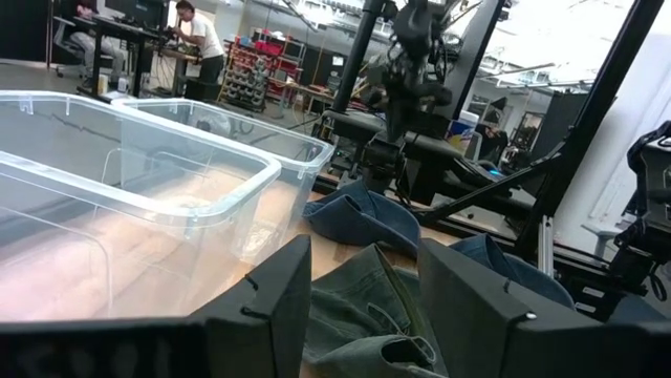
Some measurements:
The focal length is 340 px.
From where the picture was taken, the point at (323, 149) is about 50.7 centimetres away.
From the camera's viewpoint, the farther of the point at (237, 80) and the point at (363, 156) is the point at (237, 80).
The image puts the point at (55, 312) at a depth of 25.7 centimetres.
